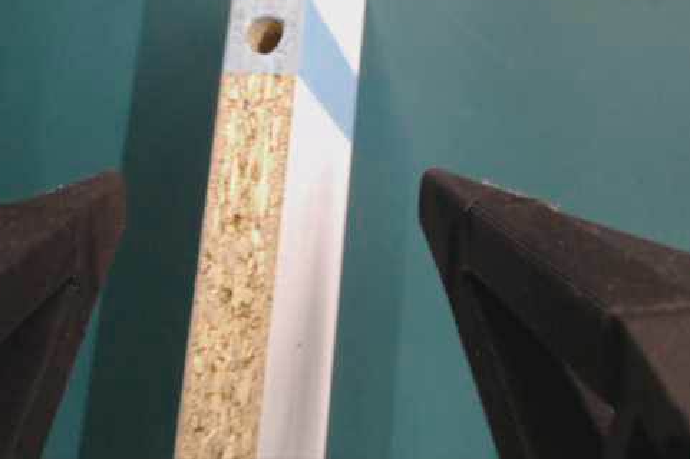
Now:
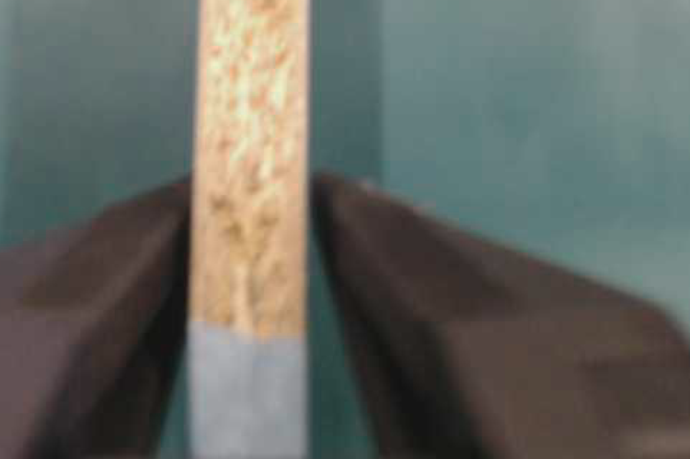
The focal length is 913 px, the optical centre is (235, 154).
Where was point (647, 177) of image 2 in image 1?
out of view
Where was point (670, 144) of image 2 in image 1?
out of view
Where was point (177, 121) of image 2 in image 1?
out of view
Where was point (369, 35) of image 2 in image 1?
out of view
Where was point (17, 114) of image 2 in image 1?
out of view
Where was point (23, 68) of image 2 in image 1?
out of view
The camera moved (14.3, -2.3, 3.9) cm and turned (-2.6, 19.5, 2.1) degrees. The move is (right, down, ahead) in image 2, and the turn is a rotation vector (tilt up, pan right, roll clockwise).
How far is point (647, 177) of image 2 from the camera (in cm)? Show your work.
Same point in image 1: out of view, so can't triangulate
Depth ≈ 18.4 cm
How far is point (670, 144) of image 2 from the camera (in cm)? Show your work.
Same point in image 1: out of view, so can't triangulate
Depth ≈ 18.5 cm
